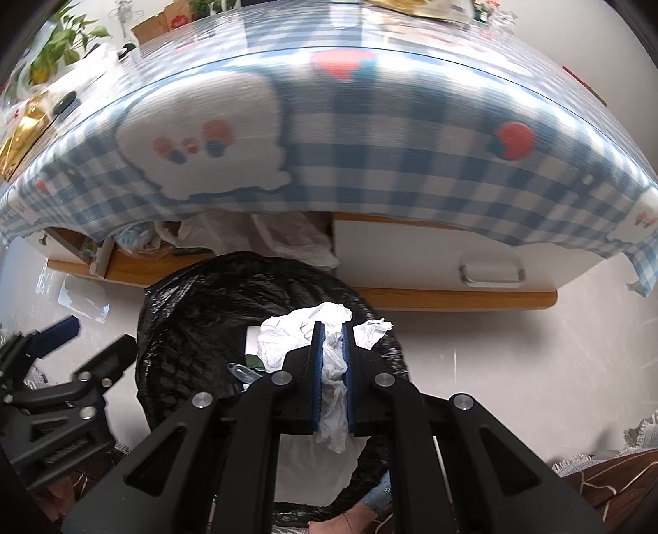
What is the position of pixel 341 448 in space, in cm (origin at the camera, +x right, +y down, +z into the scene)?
(0.2, 7.7, 8.8)

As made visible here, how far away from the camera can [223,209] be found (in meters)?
0.149

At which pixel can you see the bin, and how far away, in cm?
(198, 312), 26.4 cm

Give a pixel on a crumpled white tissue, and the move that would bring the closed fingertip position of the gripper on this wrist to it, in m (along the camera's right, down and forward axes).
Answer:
(304,329), offset (-0.017, -0.005, -0.004)

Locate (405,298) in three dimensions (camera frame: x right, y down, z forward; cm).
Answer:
(9.7, 4.3, 34.2)

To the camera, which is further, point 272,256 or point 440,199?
point 272,256

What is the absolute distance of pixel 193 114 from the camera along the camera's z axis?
83 mm

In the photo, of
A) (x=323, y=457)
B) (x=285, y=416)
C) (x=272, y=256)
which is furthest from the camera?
(x=272, y=256)

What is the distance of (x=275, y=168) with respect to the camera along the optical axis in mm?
114

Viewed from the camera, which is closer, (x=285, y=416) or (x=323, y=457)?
(x=285, y=416)

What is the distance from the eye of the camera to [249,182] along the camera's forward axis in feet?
0.406

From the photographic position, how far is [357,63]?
0.231ft

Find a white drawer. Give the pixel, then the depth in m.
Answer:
[490,271], 0.272 m

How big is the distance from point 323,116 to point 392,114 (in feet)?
0.088

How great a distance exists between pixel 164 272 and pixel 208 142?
36.0 cm

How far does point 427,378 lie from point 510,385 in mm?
216

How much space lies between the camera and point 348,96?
0.079 meters

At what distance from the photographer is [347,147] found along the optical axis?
0.101 metres

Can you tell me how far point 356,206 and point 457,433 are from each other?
0.122 m

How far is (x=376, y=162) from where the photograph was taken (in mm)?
107
